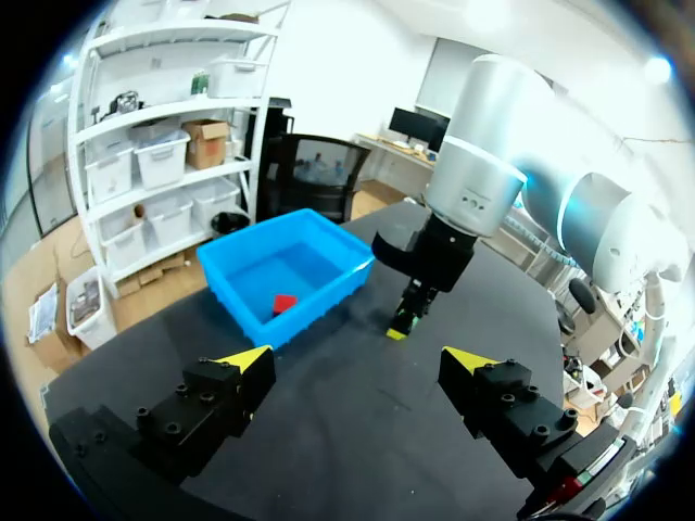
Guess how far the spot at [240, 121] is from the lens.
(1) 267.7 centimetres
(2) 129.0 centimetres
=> (2)
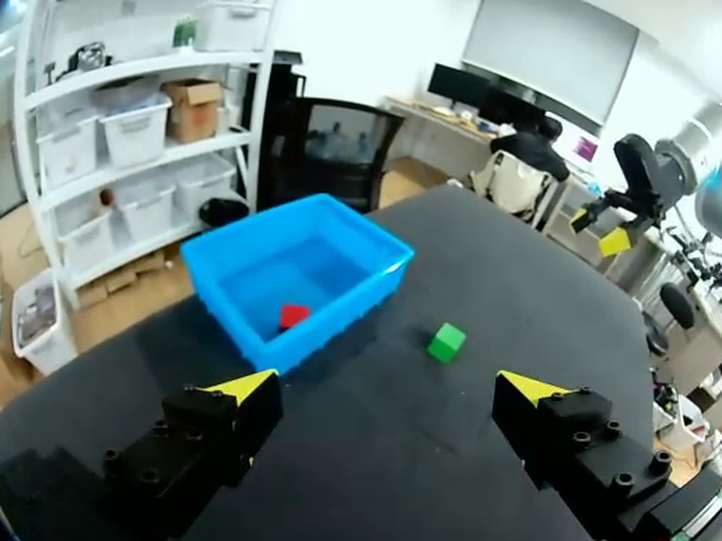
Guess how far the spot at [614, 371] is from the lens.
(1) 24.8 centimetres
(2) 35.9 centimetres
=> (2)
